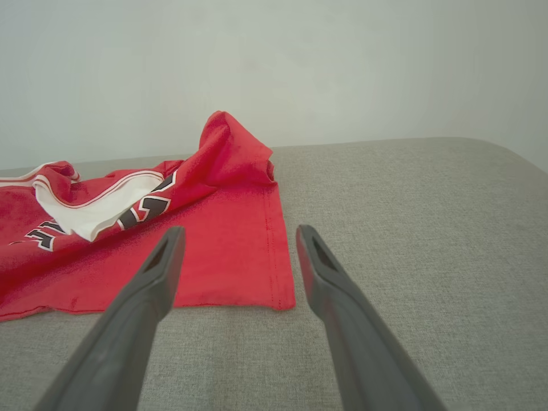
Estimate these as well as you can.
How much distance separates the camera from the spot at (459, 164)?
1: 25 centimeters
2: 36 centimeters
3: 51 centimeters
2: 36 centimeters
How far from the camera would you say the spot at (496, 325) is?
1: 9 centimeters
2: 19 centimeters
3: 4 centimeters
2: 19 centimeters
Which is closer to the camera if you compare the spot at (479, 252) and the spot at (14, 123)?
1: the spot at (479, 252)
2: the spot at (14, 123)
1: the spot at (479, 252)
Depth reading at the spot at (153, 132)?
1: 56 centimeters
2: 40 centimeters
1: 56 centimeters
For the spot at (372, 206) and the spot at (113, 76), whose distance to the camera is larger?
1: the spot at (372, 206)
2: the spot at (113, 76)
2: the spot at (113, 76)
